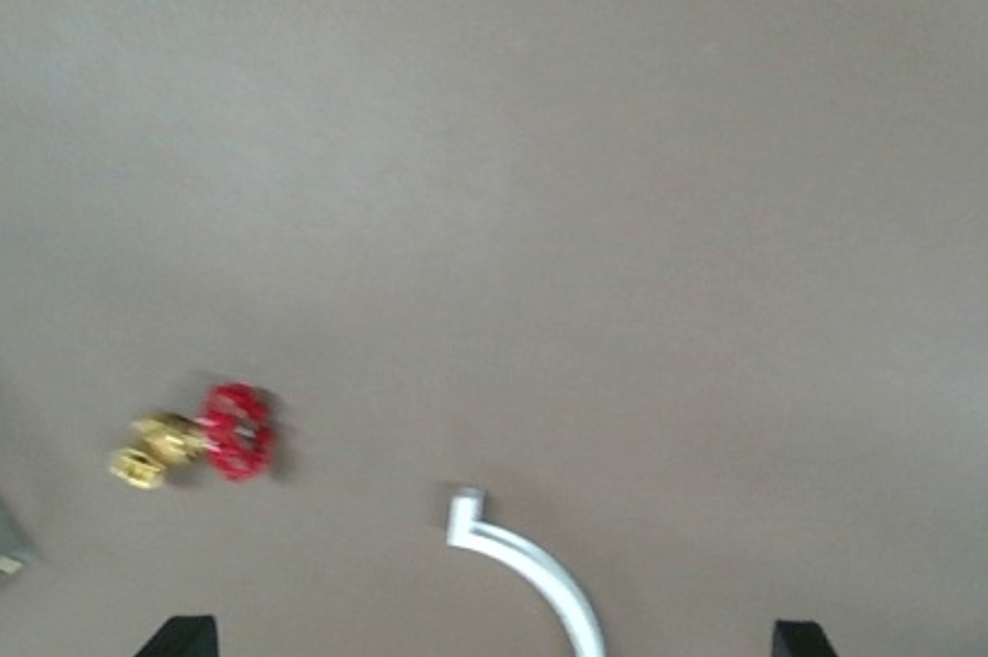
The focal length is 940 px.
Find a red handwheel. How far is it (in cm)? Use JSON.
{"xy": [237, 414], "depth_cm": 47.8}
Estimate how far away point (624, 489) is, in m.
0.498
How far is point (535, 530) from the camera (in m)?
0.502
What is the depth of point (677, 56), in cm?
49.0
